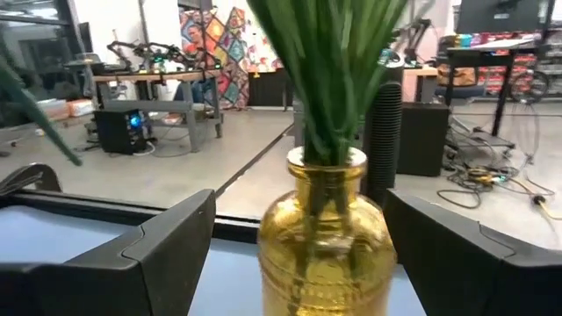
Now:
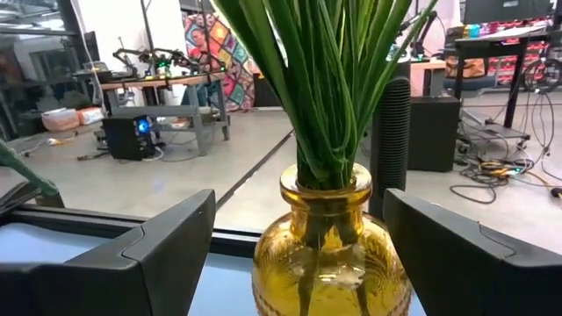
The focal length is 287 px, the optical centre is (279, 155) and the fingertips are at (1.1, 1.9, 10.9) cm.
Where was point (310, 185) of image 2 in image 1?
[312, 161]
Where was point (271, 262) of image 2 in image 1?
[276, 231]
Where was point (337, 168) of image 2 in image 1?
[337, 147]
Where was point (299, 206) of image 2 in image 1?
[302, 179]
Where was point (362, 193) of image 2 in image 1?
[357, 170]
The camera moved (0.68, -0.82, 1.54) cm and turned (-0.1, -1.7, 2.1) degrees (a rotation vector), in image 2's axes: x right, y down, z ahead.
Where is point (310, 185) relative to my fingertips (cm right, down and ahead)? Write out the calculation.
In image 1: (312, 161)
Lens distortion: small
Without the rotation = (312, 161) rotated by (0.1, 1.7, -2.1) degrees = (321, 159)
Shift in y = 159 - 185 = -26 px
Pixels from centre = 159 - 155 = 4 px
Depth = (focal length * move down - pixels from centre * move ahead) / shift = (287 * (-0.82) - 4 * 1.54) / (-26) = (-235.34 - 6.16) / (-26) = -241.5 / (-26) = 9.3 cm
Right of the camera = (x - centre x) * depth / focal length = (310 - 279) * 9.3 / 287 = 1.0 cm
Down from the camera = (y - centre y) * depth / focal length = (185 - 155) * 9.3 / 287 = 1.0 cm
Offset = (right, down, depth) - fingertips = (1.0, 1.0, 9.3) - (1.1, 1.9, 10.9) = (-0.1, -0.9, -1.6) cm
Between the fingers? maybe
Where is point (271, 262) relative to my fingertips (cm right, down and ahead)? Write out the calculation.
In image 1: (276, 231)
Lens distortion: small
Without the rotation = (276, 231) rotated by (0.1, 1.7, -2.1) degrees = (287, 230)
Shift in y = 230 - 262 = -32 px
Pixels from centre = 230 - 155 = 75 px
Depth = (focal length * move down - pixels from centre * move ahead) / shift = (287 * (-0.82) - 75 * 1.54) / (-32) = (-235.34 - 115.5) / (-32) = -350.84 / (-32) = 11.0 cm
Right of the camera = (x - centre x) * depth / focal length = (271 - 279) * 11.0 / 287 = -0.3 cm
Down from the camera = (y - centre y) * depth / focal length = (262 - 155) * 11.0 / 287 = 4.1 cm
Offset = (right, down, depth) - fingertips = (-0.3, 4.1, 11.0) - (1.1, 1.9, 10.9) = (-1.4, 2.2, 0.1) cm
Between the fingers? no
